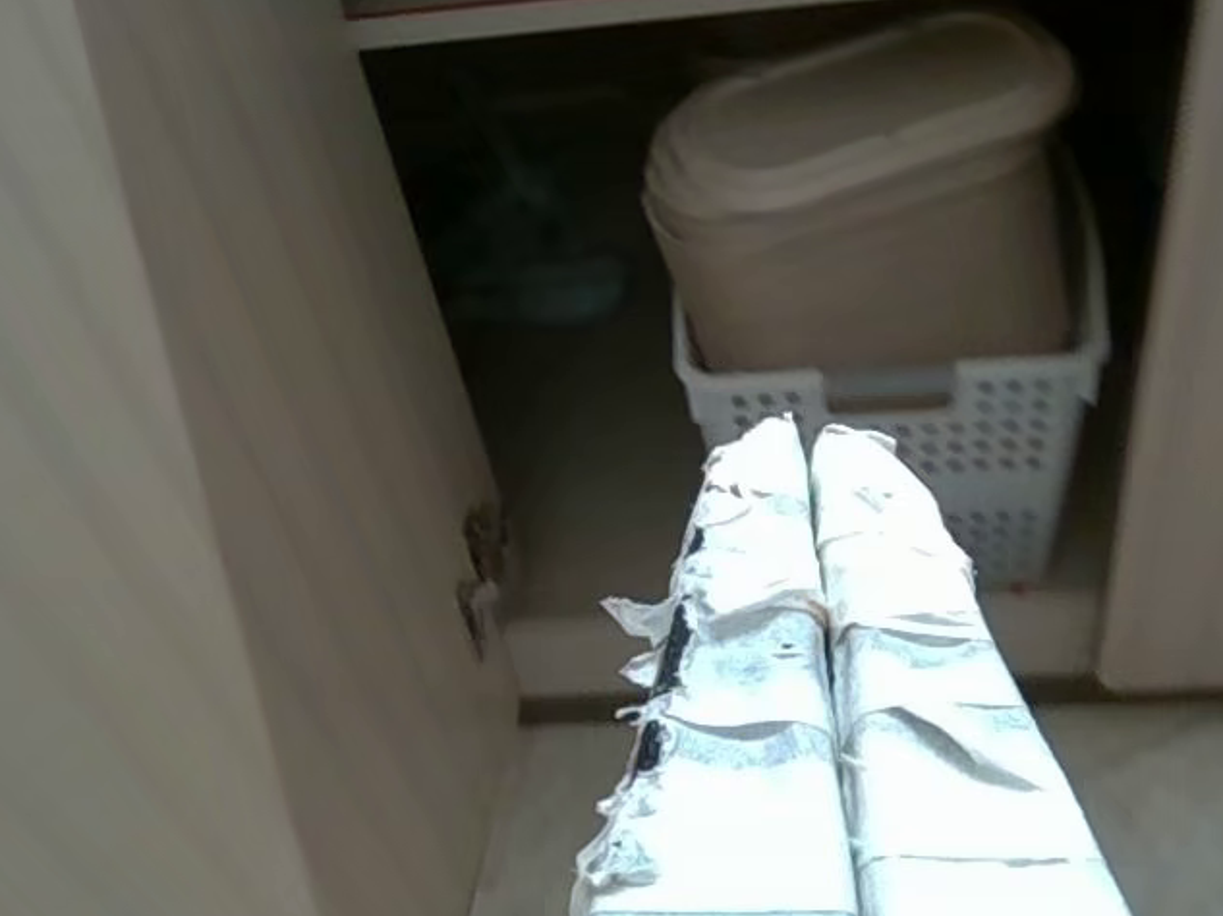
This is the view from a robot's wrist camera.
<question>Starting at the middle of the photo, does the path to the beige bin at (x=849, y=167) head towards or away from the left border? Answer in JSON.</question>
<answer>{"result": "away from"}</answer>
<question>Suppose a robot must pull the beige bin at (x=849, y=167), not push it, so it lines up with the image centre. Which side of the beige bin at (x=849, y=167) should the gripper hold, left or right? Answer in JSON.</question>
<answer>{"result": "left"}</answer>
